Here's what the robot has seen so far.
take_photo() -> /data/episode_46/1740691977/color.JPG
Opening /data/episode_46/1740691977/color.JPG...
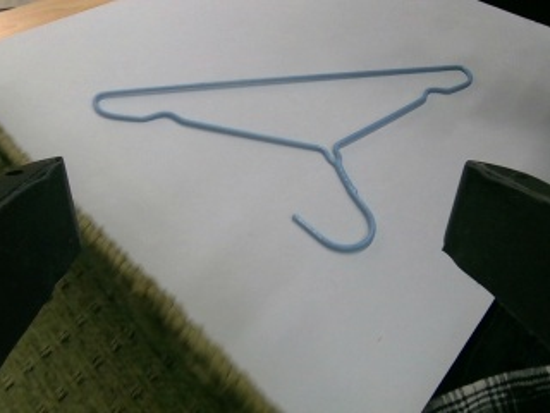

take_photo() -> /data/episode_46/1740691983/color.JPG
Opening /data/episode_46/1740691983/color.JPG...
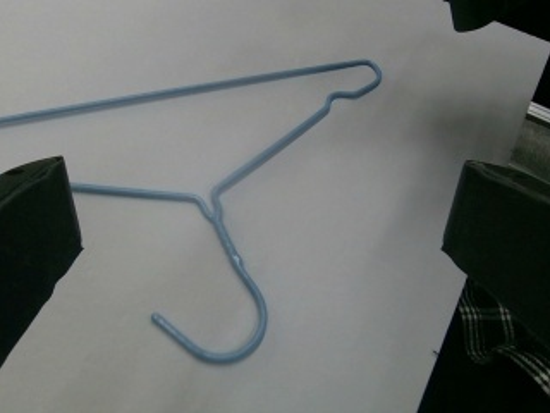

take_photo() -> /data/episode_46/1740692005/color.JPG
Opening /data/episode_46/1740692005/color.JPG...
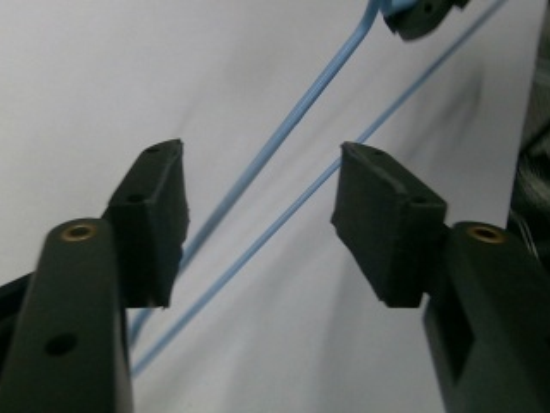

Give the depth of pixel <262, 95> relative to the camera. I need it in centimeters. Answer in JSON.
{"estimate_cm": 28.5}
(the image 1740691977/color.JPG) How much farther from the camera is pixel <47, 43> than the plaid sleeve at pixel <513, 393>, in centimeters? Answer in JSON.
{"estimate_cm": 10.6}
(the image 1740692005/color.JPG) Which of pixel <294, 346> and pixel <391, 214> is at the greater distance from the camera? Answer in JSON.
{"estimate": "pixel <294, 346>"}
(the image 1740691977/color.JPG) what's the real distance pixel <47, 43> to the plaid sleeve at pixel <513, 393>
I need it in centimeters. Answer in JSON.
{"estimate_cm": 51.1}
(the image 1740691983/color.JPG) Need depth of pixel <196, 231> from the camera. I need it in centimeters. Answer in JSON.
{"estimate_cm": 22.5}
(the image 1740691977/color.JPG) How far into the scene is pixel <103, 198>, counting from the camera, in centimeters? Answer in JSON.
{"estimate_cm": 26.5}
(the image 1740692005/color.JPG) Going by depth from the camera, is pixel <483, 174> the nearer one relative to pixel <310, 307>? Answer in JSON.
{"estimate": false}
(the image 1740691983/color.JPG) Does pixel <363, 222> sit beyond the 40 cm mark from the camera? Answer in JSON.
{"estimate": false}
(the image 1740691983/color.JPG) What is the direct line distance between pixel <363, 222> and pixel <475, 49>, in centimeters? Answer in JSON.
{"estimate_cm": 27.9}
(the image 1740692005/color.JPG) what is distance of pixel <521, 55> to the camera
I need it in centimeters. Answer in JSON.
{"estimate_cm": 33.3}
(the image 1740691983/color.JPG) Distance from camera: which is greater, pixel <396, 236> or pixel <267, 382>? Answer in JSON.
{"estimate": "pixel <396, 236>"}
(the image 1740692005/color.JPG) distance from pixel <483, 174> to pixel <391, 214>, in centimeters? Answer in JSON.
{"estimate_cm": 22.9}
